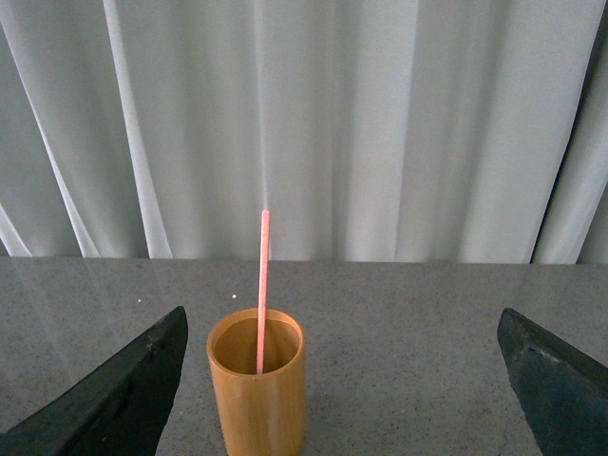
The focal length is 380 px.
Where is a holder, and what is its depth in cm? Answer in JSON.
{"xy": [256, 389], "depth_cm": 28.6}
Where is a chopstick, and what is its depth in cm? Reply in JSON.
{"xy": [262, 284], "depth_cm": 33.7}
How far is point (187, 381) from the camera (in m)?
0.431
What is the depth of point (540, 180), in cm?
56.1
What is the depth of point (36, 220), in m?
0.643
